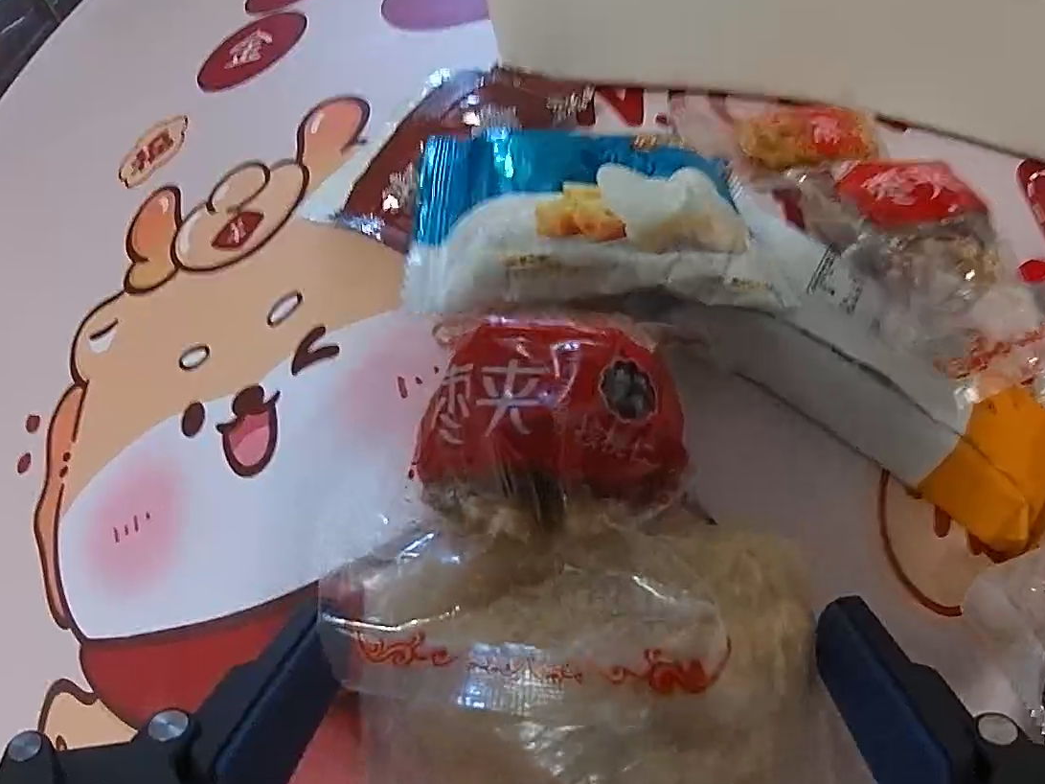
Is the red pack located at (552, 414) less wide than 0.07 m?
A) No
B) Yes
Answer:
B
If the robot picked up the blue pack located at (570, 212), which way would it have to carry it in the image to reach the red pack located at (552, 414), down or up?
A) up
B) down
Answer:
B
